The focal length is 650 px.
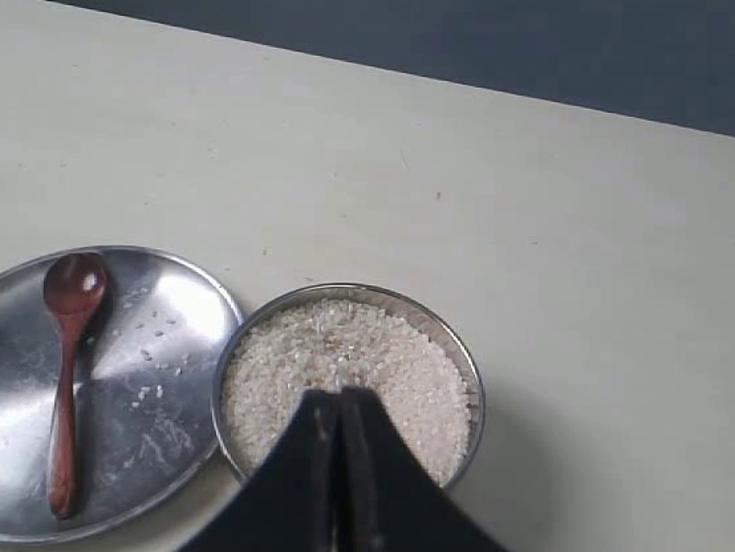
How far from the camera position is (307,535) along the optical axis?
7.2cm

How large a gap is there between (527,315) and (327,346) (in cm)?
16.4

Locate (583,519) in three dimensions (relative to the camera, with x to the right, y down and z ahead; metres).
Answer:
(0.117, 0.133, 0.367)

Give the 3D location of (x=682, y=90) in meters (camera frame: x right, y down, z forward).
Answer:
(0.411, -0.243, 0.872)

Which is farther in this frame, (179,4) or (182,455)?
(179,4)

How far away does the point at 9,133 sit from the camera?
553mm

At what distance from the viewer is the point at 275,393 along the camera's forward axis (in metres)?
0.335

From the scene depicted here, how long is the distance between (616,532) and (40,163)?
1.611ft

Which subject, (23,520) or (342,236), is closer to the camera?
(23,520)

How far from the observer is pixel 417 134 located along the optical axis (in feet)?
1.961

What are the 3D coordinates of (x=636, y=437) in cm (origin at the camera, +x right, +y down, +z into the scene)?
(16.1, 9.7, 40.5)

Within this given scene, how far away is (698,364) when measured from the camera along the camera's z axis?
446mm

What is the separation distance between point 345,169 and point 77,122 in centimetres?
24.2

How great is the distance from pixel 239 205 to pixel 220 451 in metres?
0.214

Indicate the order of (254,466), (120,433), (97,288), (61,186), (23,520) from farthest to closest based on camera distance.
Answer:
1. (61,186)
2. (97,288)
3. (120,433)
4. (23,520)
5. (254,466)

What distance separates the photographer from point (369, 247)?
1.623 feet

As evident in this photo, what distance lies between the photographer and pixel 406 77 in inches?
26.10

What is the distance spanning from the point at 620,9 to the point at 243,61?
474 mm

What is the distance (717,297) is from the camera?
0.489 meters

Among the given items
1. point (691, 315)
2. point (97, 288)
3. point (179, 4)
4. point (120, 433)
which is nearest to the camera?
point (120, 433)

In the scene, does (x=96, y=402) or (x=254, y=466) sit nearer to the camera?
(x=254, y=466)

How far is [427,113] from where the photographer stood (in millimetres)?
622

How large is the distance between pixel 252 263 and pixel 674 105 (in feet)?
2.229
